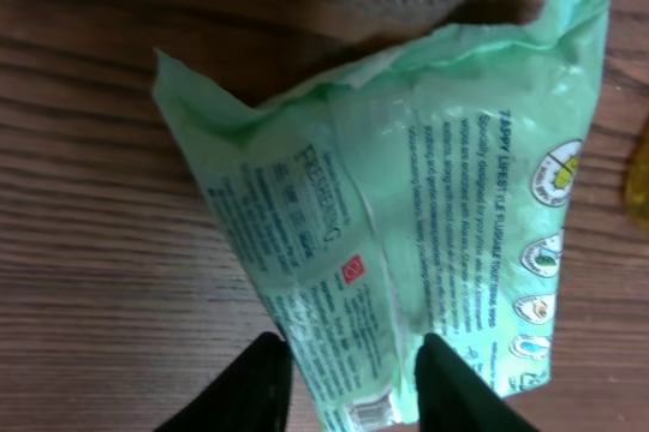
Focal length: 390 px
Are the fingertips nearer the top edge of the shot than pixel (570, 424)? Yes.
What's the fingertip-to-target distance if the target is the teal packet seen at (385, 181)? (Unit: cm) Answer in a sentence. Distance from the claw tips to the teal packet seen at (385, 181) is estimated at 4.6 centimeters.
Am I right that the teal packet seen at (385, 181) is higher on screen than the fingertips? Yes.
